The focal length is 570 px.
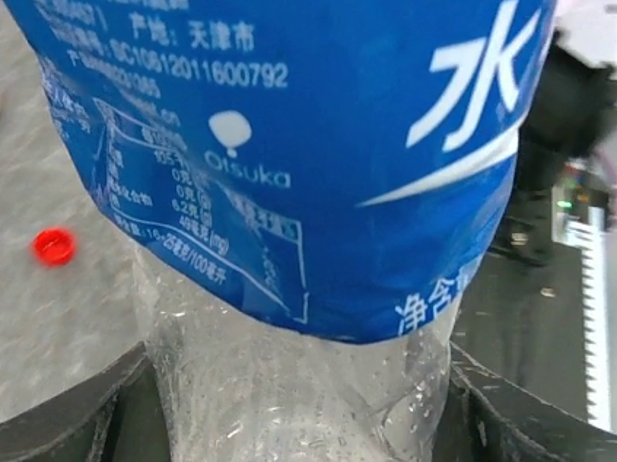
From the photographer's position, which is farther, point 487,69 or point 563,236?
point 563,236

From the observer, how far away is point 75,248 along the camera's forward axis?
0.444 meters

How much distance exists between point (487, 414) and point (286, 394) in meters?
0.040

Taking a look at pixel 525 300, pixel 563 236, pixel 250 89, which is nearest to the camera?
pixel 250 89

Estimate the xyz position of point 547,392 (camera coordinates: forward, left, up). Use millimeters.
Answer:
(424, -181, -122)

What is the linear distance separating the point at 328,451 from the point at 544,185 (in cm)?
46.9

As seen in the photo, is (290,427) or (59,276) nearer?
(290,427)

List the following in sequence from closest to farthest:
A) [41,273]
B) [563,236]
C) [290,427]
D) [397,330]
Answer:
1. [397,330]
2. [290,427]
3. [41,273]
4. [563,236]

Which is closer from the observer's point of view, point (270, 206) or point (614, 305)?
point (270, 206)

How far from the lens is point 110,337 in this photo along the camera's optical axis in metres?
0.404

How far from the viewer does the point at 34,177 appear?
1.577ft

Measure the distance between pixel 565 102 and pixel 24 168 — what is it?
44.0 cm

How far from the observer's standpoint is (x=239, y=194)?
6.6 cm

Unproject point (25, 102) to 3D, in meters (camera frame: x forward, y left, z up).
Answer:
(0.530, 0.261, 0.118)

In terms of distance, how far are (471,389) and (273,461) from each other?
0.044 meters

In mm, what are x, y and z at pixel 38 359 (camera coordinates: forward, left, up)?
(387, 187, -89)

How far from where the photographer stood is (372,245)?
6.6cm

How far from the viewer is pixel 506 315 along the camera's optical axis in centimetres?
46.2

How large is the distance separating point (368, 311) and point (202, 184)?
0.086ft

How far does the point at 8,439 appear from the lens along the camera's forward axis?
0.251 ft

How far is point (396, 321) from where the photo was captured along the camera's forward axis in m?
0.075

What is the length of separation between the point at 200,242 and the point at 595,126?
17.28 inches

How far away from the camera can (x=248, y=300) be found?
0.078m
